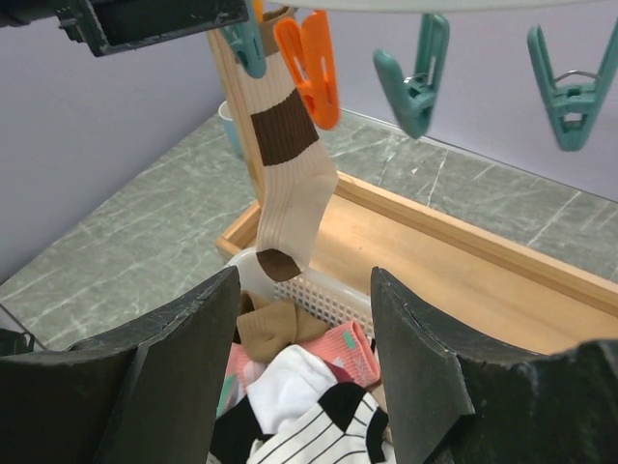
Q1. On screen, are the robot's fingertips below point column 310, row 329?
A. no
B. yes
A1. A.

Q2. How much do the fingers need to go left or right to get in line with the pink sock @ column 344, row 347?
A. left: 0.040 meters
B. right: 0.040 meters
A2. B.

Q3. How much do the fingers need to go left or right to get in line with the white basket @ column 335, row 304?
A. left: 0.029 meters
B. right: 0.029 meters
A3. B.

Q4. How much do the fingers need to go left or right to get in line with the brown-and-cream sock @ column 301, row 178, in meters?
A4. left: 0.013 meters

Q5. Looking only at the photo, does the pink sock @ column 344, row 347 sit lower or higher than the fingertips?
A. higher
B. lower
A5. B.

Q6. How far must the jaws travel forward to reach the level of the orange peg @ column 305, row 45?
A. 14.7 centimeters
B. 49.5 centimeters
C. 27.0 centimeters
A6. C.

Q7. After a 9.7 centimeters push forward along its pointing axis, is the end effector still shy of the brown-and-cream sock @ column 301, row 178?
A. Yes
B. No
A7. A.

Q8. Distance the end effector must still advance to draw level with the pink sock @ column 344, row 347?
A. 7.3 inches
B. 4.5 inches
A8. B.

